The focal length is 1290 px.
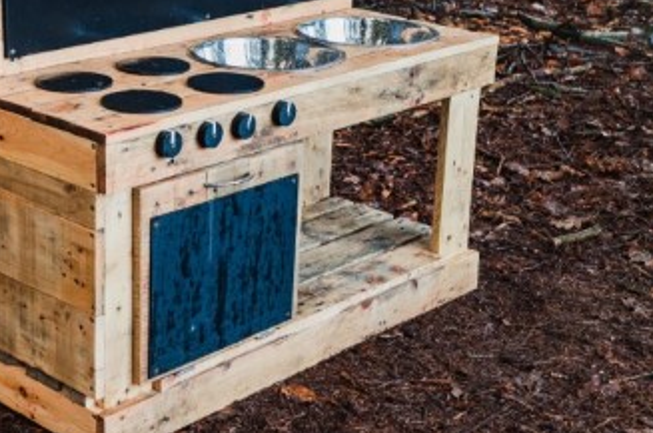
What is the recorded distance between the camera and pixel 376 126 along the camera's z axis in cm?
662

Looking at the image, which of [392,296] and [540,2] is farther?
[540,2]

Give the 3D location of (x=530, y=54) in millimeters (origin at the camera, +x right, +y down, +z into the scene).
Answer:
(1172, -934, 7478)

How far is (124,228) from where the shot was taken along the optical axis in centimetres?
357

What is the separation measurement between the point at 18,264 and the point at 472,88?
6.01 ft

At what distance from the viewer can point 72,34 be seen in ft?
13.1

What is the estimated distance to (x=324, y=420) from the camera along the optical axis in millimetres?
3997

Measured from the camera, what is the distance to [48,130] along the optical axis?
11.5 feet

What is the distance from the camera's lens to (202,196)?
12.4 feet

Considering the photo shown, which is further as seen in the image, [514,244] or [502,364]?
[514,244]

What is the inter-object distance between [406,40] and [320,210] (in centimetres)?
96

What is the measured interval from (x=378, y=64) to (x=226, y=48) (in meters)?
0.57

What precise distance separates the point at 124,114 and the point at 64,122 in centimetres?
17

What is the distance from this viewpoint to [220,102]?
3.71 m

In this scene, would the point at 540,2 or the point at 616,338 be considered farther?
the point at 540,2

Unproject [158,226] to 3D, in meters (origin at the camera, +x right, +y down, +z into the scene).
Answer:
(-0.48, 0.03, 3.66)

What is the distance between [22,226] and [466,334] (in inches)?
66.6

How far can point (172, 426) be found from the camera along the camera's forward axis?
12.6 feet

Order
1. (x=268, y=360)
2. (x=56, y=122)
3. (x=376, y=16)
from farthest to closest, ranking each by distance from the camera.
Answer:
(x=376, y=16) → (x=268, y=360) → (x=56, y=122)

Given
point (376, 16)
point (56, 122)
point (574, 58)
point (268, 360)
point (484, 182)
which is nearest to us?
point (56, 122)

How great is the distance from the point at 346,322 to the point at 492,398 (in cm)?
55

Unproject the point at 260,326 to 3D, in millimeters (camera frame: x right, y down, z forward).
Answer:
(-209, 345, 4110)

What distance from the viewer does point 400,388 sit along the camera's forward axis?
4.23 metres
